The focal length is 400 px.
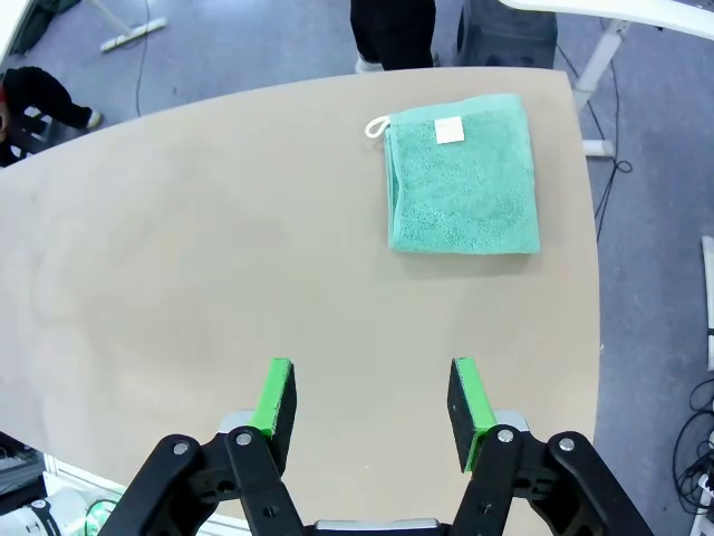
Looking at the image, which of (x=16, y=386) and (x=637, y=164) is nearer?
(x=16, y=386)

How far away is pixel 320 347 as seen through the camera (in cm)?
46.9

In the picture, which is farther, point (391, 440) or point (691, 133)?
point (691, 133)

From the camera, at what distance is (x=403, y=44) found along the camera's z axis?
0.931 m

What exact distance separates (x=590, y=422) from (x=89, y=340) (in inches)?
28.40

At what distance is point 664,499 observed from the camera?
3.510 ft

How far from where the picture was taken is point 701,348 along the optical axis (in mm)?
1108

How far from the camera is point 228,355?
49.2 centimetres

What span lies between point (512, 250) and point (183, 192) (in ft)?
1.440

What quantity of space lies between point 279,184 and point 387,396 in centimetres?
29.2

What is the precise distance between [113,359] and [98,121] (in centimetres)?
183.8

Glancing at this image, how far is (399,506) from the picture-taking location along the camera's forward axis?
43.1 cm

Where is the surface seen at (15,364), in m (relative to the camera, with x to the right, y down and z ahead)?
(-0.693, 0.179, 0.588)

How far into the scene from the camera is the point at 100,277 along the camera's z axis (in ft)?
1.800

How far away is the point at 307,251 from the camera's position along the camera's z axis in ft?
1.587

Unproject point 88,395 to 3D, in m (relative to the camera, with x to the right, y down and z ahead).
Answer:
(-0.440, 0.195, 0.537)

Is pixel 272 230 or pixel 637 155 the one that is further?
pixel 637 155

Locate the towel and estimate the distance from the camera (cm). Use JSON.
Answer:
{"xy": [461, 174], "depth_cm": 42.9}
